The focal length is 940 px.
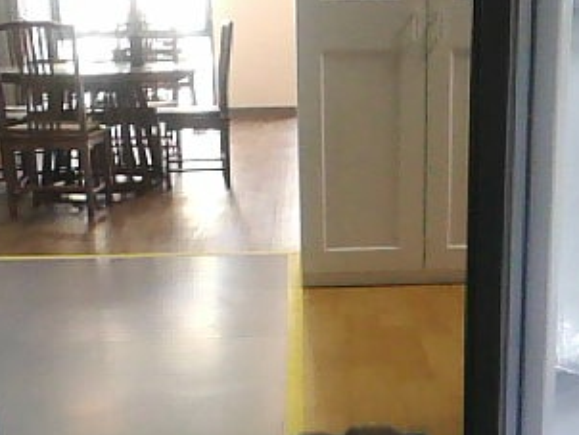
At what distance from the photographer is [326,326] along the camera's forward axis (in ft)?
10.753

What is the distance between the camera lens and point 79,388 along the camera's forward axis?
282.7cm

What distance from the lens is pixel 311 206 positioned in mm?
3761

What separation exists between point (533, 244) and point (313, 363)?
6.787 feet

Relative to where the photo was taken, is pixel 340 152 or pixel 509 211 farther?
pixel 340 152

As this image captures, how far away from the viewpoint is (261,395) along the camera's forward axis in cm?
271.0

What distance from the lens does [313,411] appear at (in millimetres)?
2584

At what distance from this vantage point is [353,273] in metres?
3.820

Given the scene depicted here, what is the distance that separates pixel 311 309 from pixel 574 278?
253.7cm

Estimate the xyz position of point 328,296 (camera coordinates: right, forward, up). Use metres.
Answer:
(0.152, 3.655, -0.305)

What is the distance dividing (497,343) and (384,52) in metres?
2.760

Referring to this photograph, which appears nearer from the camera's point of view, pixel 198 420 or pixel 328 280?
pixel 198 420

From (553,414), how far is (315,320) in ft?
7.930

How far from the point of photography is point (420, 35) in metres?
3.579

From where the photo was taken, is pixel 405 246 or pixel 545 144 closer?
pixel 545 144

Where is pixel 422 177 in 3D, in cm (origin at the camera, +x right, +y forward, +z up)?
(52.3, 371.0, 15.8)

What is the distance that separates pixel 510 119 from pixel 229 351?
2275 millimetres

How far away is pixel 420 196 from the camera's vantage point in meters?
3.732

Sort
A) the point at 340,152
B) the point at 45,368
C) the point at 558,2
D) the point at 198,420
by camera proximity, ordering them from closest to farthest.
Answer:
1. the point at 558,2
2. the point at 198,420
3. the point at 45,368
4. the point at 340,152

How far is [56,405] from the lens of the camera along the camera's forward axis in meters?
2.716

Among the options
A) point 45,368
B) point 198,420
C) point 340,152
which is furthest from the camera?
point 340,152

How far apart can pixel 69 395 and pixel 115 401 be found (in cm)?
15.8

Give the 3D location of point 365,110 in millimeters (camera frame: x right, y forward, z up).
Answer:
(292, 3657, 413)
